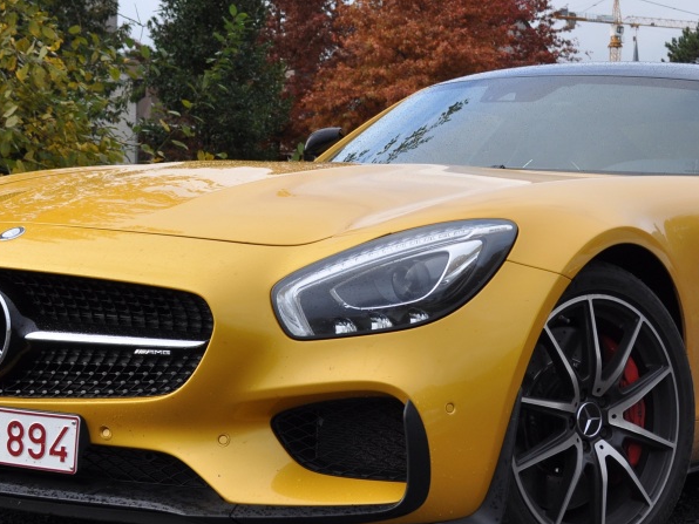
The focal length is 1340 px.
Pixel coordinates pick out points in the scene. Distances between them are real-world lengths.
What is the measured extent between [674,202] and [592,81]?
1.10m

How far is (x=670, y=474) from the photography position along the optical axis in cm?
329

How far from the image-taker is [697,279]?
3.49m

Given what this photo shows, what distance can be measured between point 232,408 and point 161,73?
7.27 meters

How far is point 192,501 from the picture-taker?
9.38 feet

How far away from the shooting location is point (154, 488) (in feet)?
9.61

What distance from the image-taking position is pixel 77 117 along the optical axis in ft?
25.9

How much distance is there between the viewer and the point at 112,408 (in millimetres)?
2933

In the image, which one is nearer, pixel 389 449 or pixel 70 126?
pixel 389 449

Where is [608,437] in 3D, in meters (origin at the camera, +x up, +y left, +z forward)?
(-0.42, -0.62, 3.17)

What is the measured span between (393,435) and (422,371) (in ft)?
0.52

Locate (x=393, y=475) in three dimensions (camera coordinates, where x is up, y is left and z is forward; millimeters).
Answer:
(-453, -94, 2837)

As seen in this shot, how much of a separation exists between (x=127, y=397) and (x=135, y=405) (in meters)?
0.04

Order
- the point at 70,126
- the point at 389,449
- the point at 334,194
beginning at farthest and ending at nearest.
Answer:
the point at 70,126 → the point at 334,194 → the point at 389,449

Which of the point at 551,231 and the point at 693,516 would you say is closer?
the point at 551,231

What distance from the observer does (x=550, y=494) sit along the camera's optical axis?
3.10 meters

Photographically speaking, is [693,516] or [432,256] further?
[693,516]

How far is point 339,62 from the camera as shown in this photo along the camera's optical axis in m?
33.0

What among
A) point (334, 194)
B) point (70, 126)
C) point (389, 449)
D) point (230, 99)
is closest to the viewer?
point (389, 449)

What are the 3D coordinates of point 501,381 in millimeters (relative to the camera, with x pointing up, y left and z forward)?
(-257, -326, 2854)

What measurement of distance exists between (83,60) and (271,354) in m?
5.79

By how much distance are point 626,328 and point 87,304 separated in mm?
1270

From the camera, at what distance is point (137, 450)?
9.63 ft
